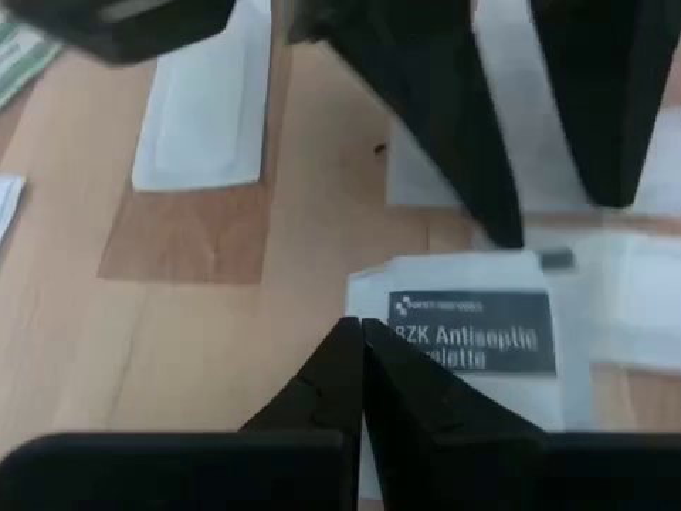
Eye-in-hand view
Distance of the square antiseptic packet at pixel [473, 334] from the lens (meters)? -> 0.111 meters.
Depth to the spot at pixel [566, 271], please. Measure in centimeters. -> 11.8 centimeters.
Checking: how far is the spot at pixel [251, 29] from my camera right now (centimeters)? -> 16.0 centimeters.
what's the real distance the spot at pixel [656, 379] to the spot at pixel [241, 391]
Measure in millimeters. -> 94 millimeters.
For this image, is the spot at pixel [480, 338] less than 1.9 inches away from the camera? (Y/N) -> N.
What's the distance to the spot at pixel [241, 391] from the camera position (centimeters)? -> 10.8 centimeters.
